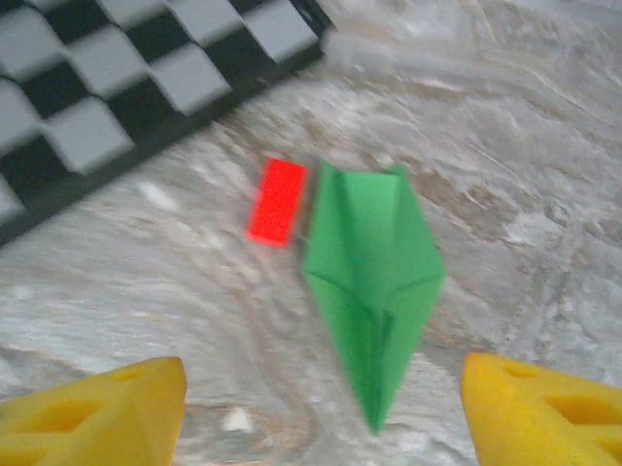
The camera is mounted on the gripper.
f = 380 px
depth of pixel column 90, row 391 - 7.2 centimetres.
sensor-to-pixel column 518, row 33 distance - 37.1 centimetres.
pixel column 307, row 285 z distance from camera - 29.8 centimetres.
